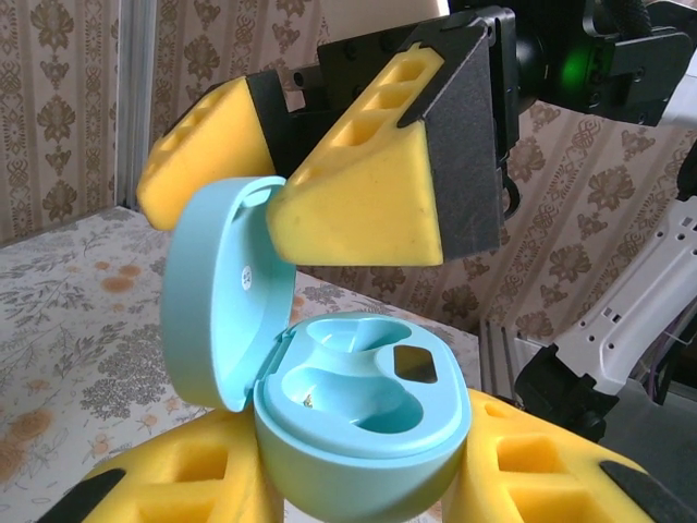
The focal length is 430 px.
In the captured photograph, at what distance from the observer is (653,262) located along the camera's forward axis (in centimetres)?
38.9

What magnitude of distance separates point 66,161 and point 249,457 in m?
0.804

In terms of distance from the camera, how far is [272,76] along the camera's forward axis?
168mm

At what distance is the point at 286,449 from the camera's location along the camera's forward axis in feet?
0.208

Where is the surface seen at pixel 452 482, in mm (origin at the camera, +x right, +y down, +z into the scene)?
(17, 37, 70)

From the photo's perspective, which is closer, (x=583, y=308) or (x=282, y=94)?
(x=282, y=94)

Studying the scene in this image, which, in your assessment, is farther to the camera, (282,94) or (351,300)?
(351,300)

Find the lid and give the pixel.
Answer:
(218, 294)

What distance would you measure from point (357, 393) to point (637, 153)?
0.714 metres

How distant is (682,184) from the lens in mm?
386

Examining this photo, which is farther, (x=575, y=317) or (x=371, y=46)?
(x=575, y=317)

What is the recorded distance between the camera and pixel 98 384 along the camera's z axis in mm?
440

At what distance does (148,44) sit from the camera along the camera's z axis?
726 mm

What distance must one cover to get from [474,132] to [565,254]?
685 mm

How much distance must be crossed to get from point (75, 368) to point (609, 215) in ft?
2.488

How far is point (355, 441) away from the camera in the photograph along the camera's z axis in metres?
0.062

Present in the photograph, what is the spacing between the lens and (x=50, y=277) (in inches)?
22.26

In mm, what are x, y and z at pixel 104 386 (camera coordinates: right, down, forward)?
(-259, 129, 439)
